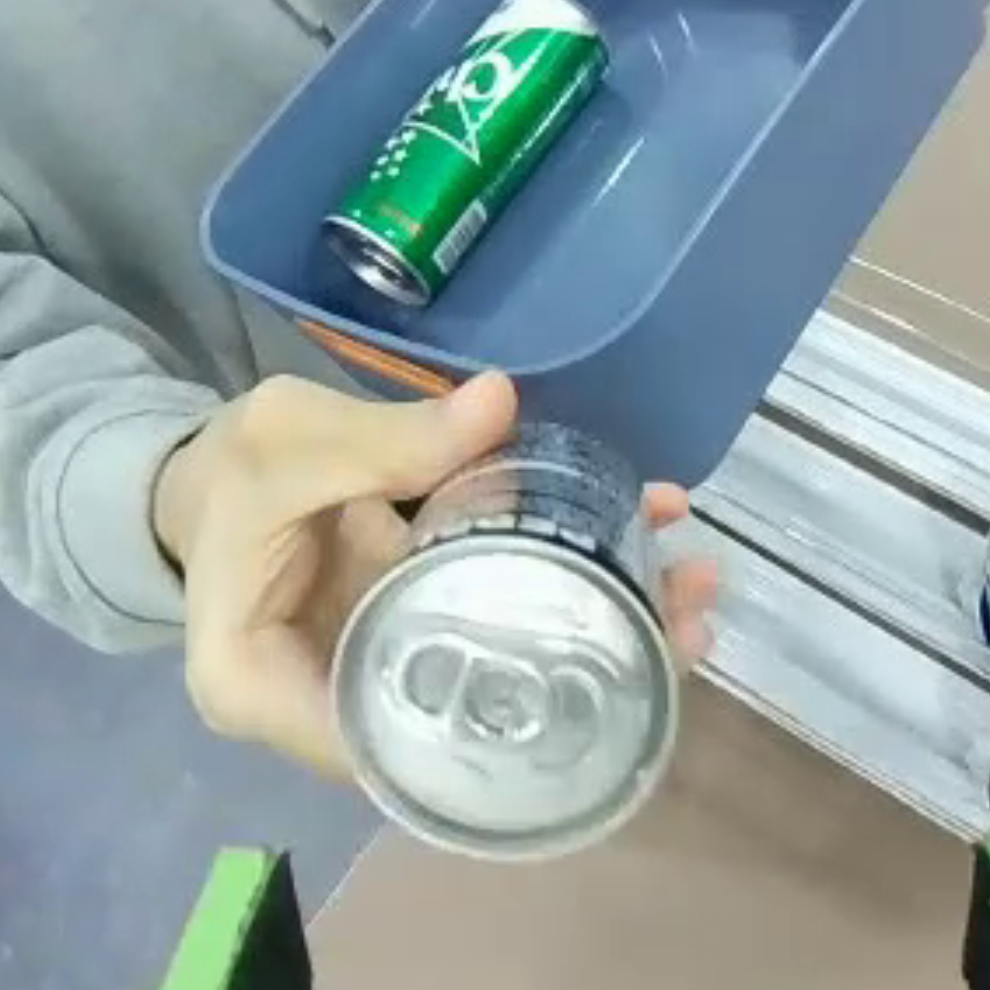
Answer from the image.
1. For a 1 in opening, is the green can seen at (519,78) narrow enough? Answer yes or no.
No
